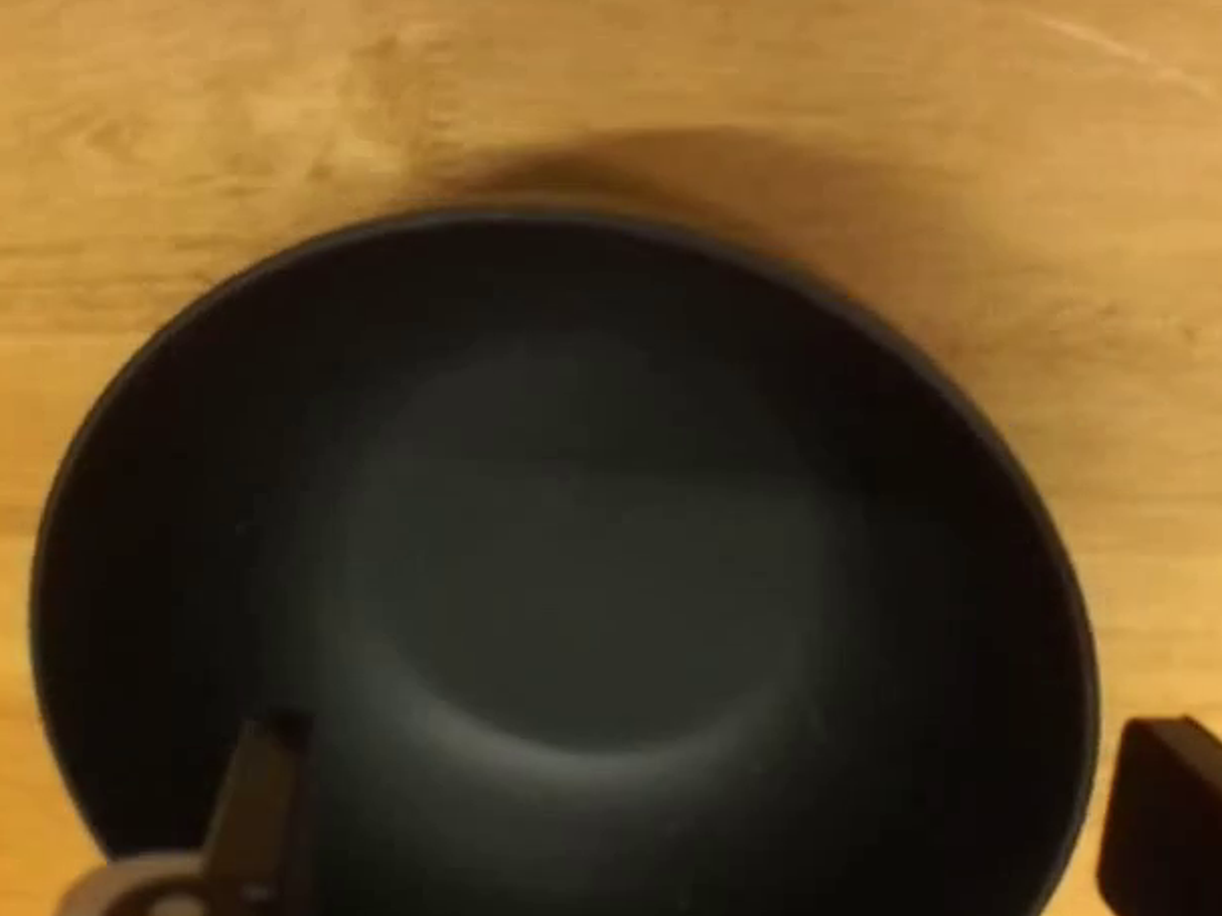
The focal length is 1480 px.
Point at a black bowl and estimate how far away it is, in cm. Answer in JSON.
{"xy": [580, 542], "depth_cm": 28.5}
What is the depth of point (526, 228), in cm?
20.7
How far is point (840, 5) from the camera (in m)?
0.240
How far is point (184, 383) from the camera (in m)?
0.234
